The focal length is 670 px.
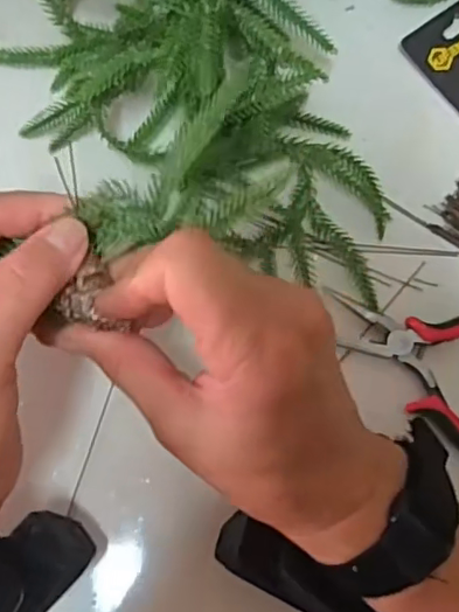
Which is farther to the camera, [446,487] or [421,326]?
[421,326]

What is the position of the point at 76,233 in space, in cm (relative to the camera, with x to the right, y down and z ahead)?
(-5.2, -2.5, 22.4)

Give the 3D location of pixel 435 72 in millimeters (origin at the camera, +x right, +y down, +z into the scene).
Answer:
(115, -131, 380)

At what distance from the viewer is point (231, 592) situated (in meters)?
0.309

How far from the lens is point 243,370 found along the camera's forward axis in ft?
0.659

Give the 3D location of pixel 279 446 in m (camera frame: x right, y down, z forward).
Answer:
(0.016, 0.045, 0.215)

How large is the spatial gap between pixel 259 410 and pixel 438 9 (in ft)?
0.973

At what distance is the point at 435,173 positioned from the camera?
1.207 ft

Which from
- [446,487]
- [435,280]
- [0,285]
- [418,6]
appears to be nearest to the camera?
[0,285]

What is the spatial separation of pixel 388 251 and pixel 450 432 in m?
0.096

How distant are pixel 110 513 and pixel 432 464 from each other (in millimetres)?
149

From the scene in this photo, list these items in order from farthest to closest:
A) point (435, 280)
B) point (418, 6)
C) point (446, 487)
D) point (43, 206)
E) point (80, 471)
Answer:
point (418, 6) → point (435, 280) → point (80, 471) → point (446, 487) → point (43, 206)

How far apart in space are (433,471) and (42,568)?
16.2cm

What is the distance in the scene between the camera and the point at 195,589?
31.0 cm

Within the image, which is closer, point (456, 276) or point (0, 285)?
point (0, 285)

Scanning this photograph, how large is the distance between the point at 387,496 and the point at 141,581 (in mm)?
133

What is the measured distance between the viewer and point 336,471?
0.755ft

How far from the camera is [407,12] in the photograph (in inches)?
15.37

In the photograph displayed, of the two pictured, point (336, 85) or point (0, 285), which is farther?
point (336, 85)

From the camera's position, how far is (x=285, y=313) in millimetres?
212

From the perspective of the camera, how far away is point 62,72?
364mm

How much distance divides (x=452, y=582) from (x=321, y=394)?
86 mm

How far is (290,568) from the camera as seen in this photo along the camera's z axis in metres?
0.261
